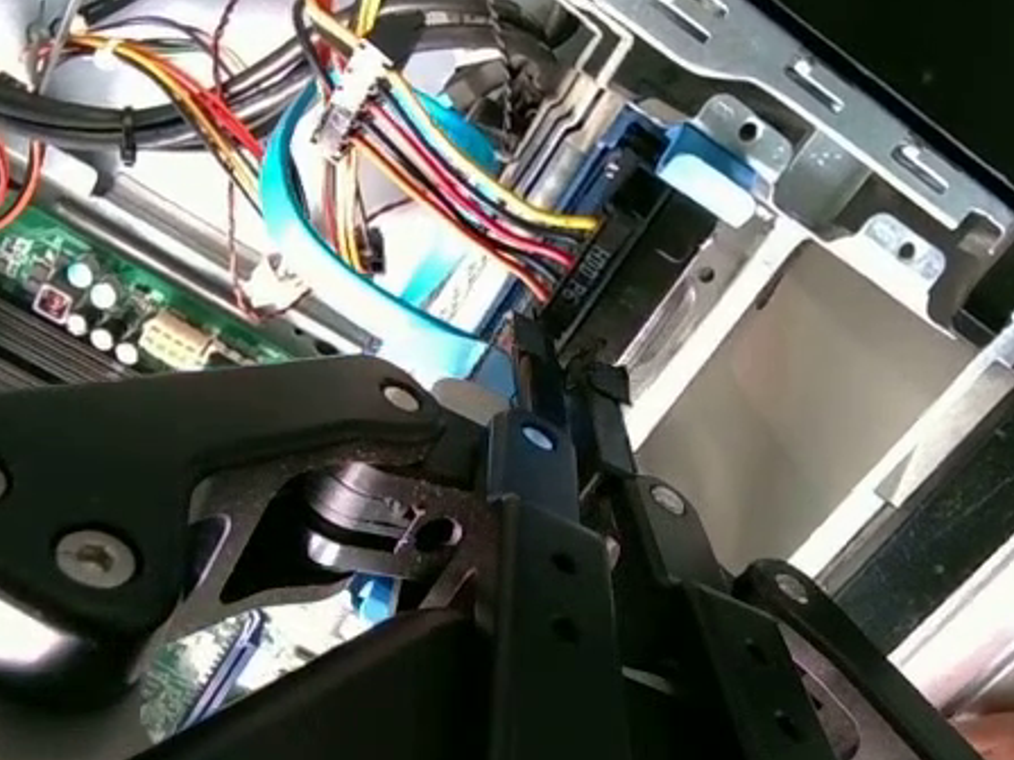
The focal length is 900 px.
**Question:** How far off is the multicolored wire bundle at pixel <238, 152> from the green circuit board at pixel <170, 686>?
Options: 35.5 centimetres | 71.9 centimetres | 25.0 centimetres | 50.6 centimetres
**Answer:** 25.0 centimetres

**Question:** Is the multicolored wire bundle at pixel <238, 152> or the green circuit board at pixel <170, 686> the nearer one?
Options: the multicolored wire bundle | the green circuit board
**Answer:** the multicolored wire bundle

